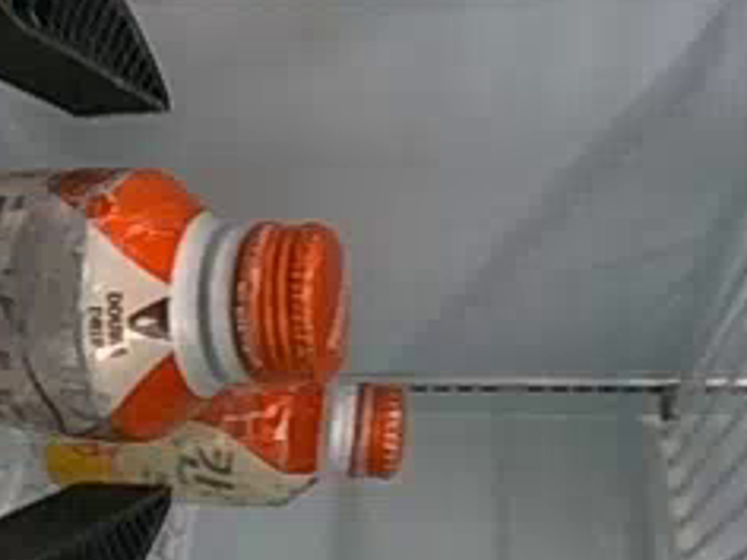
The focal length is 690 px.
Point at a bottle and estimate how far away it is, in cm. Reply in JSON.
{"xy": [283, 435], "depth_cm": 24.2}
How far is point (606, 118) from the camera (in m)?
0.239
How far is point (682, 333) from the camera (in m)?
0.357
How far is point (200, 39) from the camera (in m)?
0.216
